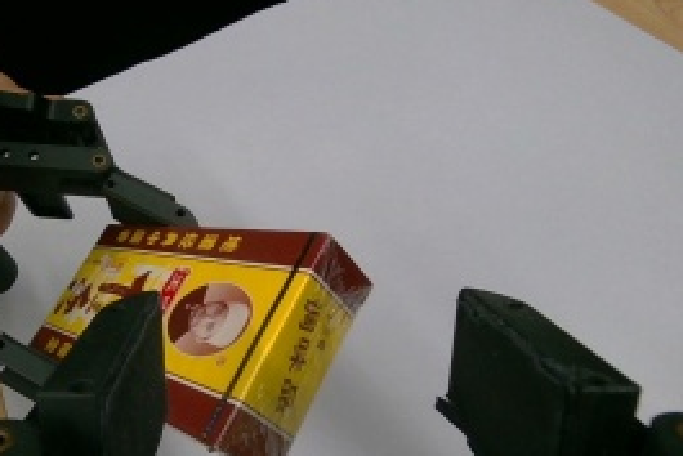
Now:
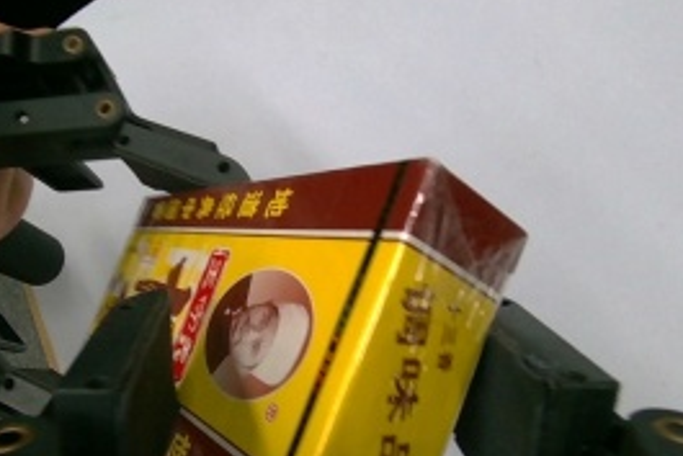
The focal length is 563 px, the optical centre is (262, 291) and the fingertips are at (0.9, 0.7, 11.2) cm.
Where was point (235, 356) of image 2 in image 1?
[194, 332]
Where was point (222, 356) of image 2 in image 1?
[183, 332]
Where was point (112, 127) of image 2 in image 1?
[102, 173]
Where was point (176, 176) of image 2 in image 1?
[145, 214]
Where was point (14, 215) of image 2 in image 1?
out of view
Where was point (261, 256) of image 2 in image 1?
[215, 274]
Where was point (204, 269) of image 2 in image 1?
[167, 279]
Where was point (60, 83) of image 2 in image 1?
[61, 136]
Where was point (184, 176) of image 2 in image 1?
[151, 215]
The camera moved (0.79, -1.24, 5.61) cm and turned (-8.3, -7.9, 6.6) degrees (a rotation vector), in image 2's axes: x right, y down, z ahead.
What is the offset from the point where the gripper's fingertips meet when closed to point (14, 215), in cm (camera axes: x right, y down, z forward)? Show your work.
In image 1: out of view, so can't triangulate
Estimated depth ~ 19.4 cm
Right of the camera = (x - centre x) * depth / focal length = (14 - 262) * 19.4 / 563 = -8.5 cm
Down from the camera = (y - centre y) * depth / focal length = (215 - 291) * 19.4 / 563 = -2.6 cm
Offset = (right, down, depth) - fingertips = (-8.5, -2.6, 19.4) - (0.9, 0.7, 11.2) = (-9.4, -3.3, 8.2) cm
Between the fingers? no
